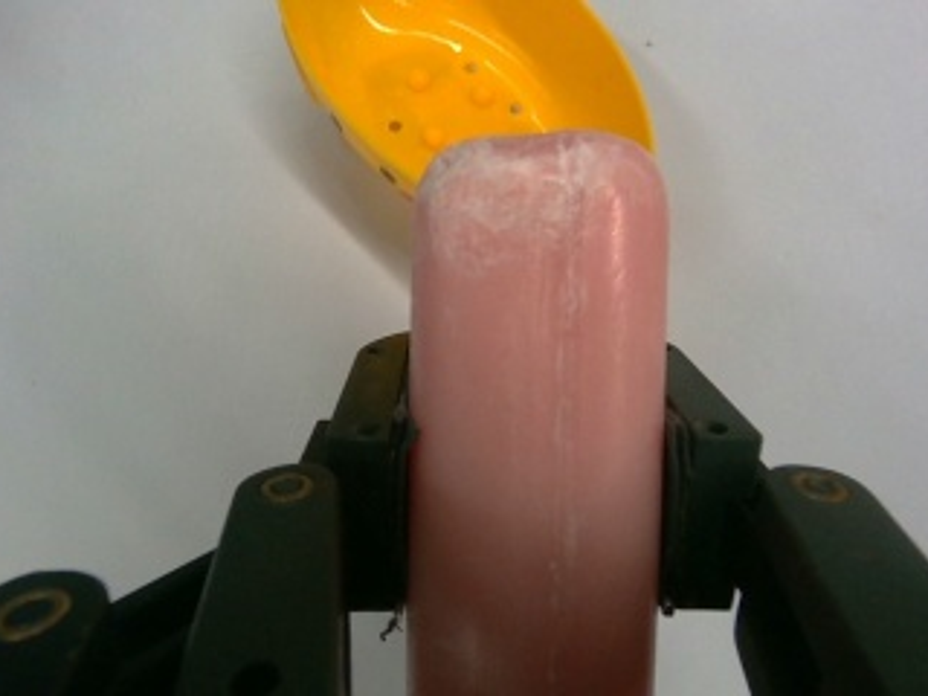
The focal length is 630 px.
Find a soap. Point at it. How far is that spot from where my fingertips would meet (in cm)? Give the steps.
Where the fingertips would meet: pixel (509, 384), depth ≈ 11.2 cm
Soap: pixel (540, 207), depth ≈ 7.1 cm
Ahead = object depth − fingertip depth = 7.1 − 11.2 = -4.1 cm
Right of the fingertips ≈ 0.0 cm
Down from the fingertips ≈ -2.2 cm
Distance = √(ahead² + right² + down²) = √((-4.1)² + 0.0² + (-2.2)²) = 4.7 cm
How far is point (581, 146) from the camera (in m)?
0.072
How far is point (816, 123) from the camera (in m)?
0.223
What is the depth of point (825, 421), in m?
0.202
